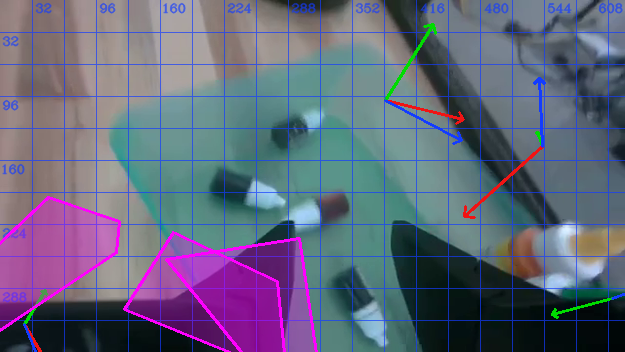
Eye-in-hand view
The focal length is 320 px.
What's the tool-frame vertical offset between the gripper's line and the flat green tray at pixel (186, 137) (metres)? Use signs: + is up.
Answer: 0.003
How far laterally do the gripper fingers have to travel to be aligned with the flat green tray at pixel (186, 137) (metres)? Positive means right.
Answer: -0.103
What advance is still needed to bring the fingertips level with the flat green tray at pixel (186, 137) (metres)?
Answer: 0.128
